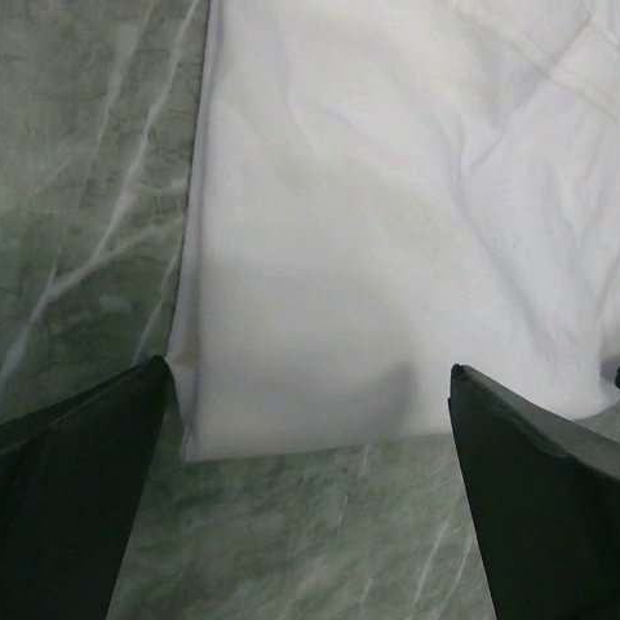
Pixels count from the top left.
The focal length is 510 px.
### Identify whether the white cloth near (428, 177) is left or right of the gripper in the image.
right

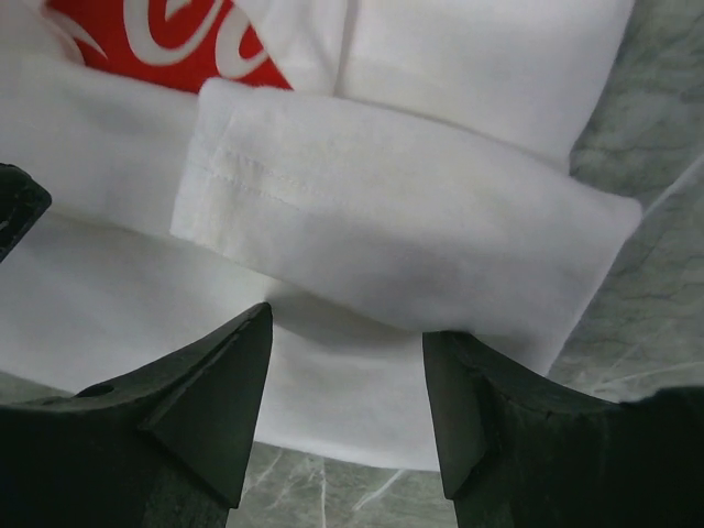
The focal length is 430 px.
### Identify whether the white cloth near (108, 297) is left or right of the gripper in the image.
left

